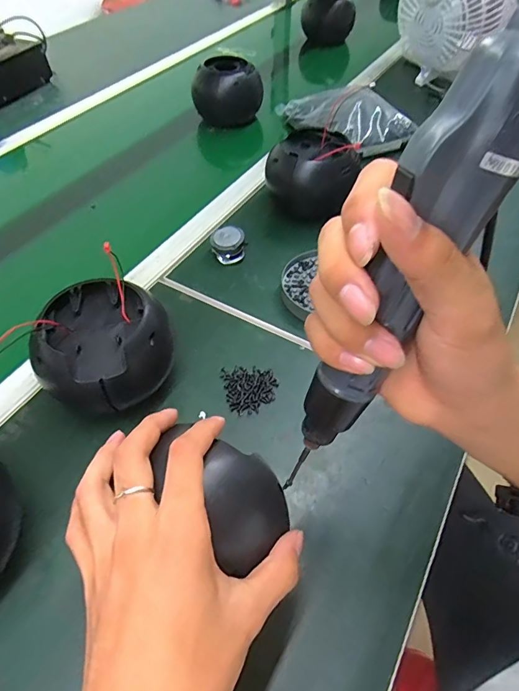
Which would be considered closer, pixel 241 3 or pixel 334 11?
pixel 334 11

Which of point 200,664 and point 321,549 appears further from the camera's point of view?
point 321,549

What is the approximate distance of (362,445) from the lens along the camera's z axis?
0.40m

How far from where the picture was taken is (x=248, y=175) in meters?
0.66

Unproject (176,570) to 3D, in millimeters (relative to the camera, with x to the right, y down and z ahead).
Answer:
(-38, 103, 194)

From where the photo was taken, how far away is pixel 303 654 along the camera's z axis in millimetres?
303

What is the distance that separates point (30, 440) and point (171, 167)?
28.03 inches

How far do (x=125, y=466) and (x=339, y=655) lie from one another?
0.22 m

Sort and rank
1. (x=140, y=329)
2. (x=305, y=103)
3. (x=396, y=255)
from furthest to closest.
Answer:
(x=305, y=103) → (x=140, y=329) → (x=396, y=255)

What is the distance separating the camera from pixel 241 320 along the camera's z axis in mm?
499

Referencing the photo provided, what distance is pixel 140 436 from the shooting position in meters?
0.25

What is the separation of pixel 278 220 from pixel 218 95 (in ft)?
1.14

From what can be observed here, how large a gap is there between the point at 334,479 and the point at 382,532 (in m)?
0.06

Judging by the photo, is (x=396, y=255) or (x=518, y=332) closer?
(x=396, y=255)

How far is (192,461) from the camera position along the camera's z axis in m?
0.23

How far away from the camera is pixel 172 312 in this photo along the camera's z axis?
50.5 centimetres

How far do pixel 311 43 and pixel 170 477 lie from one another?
1.36 m

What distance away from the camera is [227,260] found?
1.837 ft

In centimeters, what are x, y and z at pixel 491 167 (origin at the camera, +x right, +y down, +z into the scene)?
(8.0, -6.1, 14.6)

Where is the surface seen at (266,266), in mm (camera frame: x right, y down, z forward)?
(9, -105, 561)

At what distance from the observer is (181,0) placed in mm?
1489

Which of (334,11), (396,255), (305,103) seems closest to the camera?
(396,255)

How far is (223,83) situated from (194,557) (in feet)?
2.64
